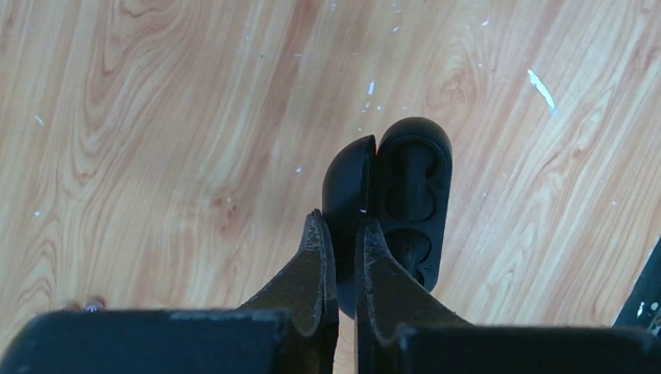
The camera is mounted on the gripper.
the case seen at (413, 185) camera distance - 13.6 cm
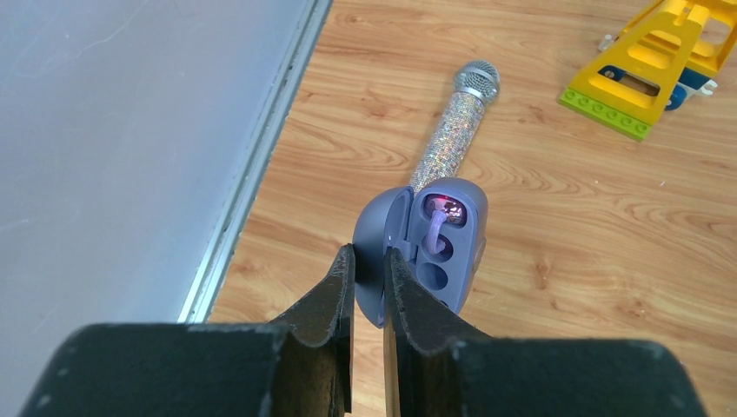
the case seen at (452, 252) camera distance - 14.7 cm
